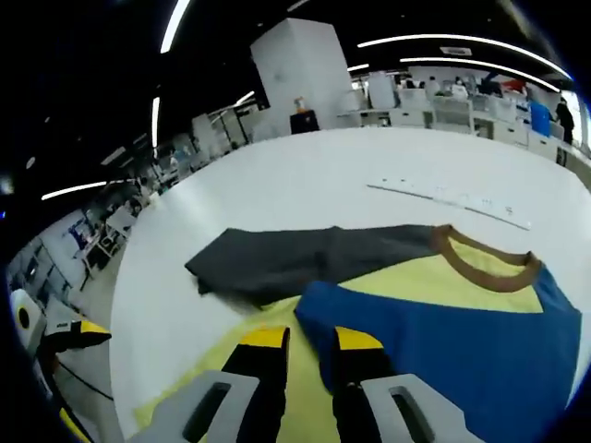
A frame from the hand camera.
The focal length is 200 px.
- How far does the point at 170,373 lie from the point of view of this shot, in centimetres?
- around 13.4 cm
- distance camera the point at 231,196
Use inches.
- around 19.5 in
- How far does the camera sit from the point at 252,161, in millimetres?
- around 819 mm
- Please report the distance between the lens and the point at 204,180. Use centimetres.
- around 85.5 cm
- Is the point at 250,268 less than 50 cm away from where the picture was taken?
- yes
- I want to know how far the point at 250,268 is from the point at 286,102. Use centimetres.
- around 324.7 cm
